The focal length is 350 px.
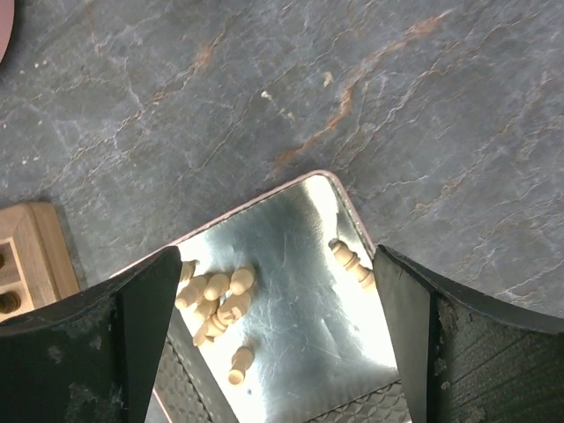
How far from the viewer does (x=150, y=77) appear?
0.873 feet

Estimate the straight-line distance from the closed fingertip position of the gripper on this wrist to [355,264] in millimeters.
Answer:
112

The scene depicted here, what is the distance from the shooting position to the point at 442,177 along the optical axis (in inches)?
10.05

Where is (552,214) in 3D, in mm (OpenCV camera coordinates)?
(200, 2, 251)

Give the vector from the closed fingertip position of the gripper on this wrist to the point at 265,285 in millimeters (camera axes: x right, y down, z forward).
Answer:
(-9, 39, 116)

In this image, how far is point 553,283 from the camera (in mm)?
254

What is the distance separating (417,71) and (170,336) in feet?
0.910

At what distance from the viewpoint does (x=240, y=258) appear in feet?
0.871

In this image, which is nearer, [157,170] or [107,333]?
[107,333]

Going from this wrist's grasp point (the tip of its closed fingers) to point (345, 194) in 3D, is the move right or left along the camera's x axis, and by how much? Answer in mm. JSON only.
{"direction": "right", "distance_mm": 42}

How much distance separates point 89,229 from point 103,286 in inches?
8.03

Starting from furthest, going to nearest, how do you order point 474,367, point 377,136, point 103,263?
point 103,263 > point 377,136 > point 474,367

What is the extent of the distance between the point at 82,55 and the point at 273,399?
0.311 metres

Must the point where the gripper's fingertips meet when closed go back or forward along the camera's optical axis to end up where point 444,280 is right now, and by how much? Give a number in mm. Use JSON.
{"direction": "back", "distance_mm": 46}

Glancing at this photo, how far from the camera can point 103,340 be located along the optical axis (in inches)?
3.31

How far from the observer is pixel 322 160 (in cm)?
26.0

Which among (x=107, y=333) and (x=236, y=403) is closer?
(x=107, y=333)

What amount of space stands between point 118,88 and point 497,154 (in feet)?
0.960

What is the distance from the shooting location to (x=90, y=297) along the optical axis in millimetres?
91

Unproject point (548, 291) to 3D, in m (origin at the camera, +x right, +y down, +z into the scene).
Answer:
(0.200, 0.059, 0.254)

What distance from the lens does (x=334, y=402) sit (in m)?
0.266

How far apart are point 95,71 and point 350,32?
199 millimetres

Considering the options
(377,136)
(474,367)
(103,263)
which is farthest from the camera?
(103,263)

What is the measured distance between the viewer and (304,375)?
26.7cm

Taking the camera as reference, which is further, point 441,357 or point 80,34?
point 80,34

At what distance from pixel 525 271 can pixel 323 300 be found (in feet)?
0.500

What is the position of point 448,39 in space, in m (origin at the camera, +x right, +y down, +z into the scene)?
(0.123, -0.127, 0.250)
